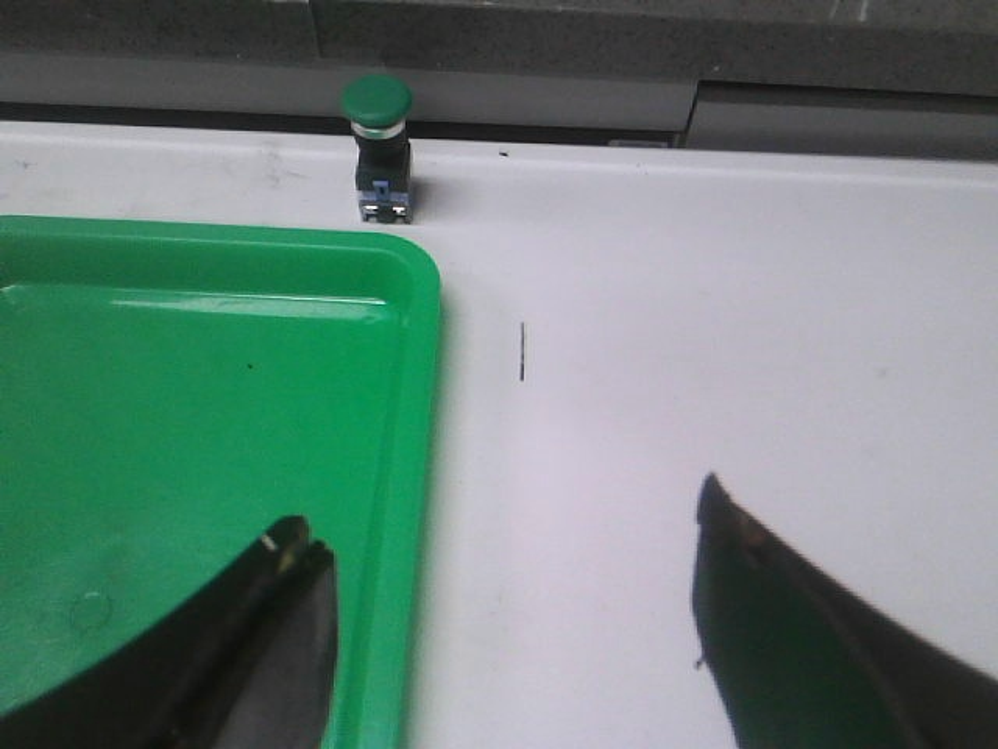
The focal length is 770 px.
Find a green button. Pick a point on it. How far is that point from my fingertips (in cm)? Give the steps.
Where the fingertips would meet: at (514, 567), depth ≈ 11.7 cm
Green button: at (376, 100), depth ≈ 39.7 cm
Forward = object depth - fingertip depth = 39.7 - 11.7 = 28.0 cm
Right of the fingertips ≈ -6.4 cm
Down from the fingertips ≈ -16.3 cm
Distance = √(forward² + right² + down²) = √(28.0² + (-6.4)² + (-16.3)²) = 33.0 cm
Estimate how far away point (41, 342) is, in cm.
38.7
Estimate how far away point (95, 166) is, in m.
0.47
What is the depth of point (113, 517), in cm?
33.4
